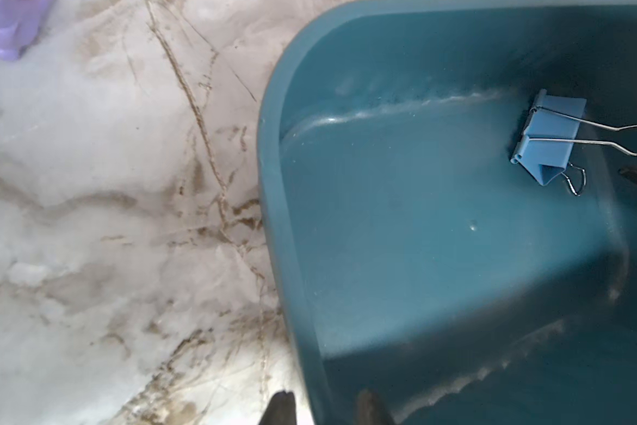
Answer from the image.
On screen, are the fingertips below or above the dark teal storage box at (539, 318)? below
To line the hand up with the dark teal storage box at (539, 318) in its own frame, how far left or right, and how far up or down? 117 millimetres right, then 61 millimetres down
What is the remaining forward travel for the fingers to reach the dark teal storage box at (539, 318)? 93 millimetres
